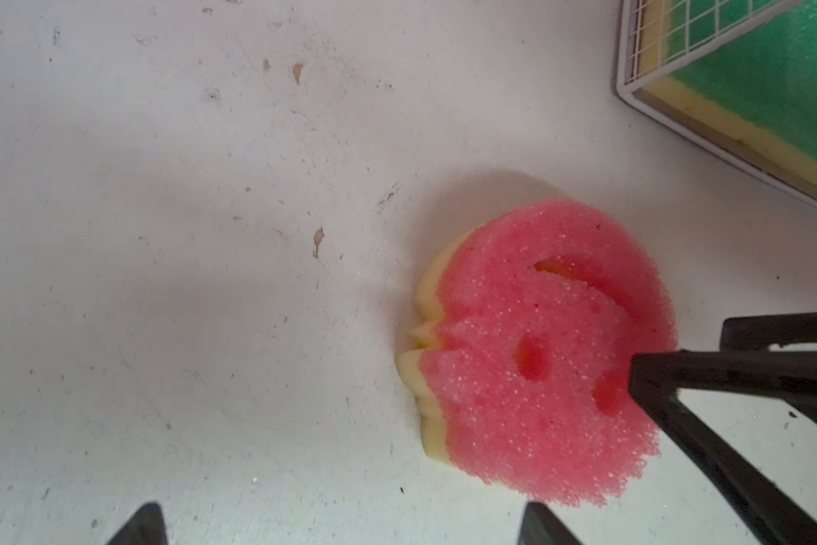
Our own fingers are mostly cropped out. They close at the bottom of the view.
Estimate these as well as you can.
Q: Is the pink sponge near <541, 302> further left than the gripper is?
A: no
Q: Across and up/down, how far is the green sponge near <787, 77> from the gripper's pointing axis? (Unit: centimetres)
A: 22.5 centimetres to the right / 5.0 centimetres up.
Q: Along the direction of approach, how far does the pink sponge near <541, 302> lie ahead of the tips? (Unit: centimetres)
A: Roughly 8.9 centimetres.
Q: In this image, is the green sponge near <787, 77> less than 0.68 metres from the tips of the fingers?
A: yes
